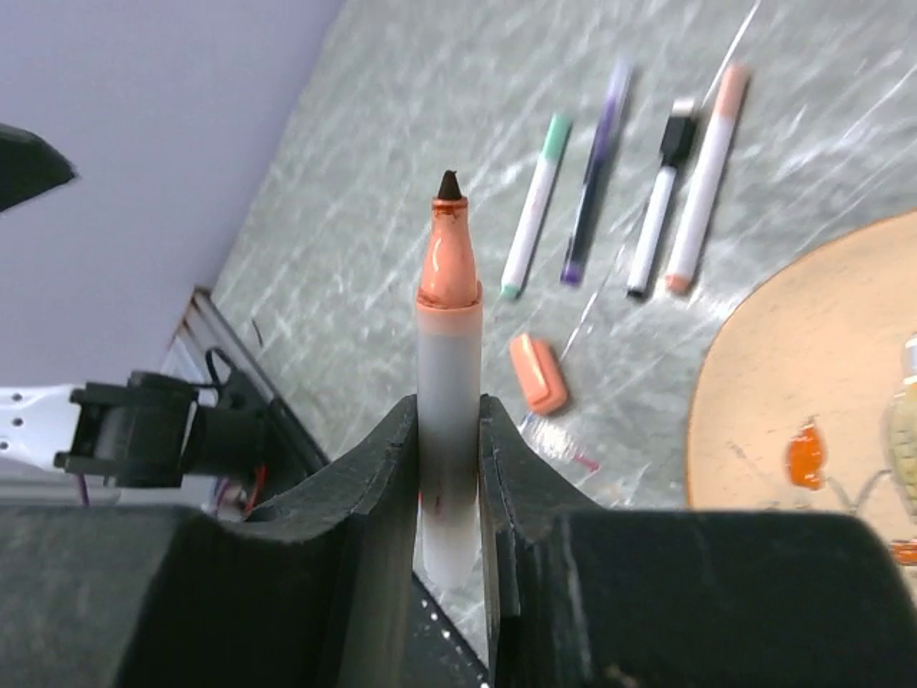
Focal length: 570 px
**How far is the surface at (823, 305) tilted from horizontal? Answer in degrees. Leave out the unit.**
27

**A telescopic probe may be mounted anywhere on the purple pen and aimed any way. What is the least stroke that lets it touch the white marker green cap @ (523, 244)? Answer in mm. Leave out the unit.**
30

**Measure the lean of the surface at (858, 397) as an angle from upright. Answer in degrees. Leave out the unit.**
87

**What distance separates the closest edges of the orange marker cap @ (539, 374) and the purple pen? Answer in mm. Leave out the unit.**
36

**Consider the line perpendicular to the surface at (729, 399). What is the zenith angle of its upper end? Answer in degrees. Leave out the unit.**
31

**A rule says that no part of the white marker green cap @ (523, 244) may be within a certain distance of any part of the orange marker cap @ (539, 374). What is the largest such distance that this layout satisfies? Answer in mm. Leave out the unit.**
38

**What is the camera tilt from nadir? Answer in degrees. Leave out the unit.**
45

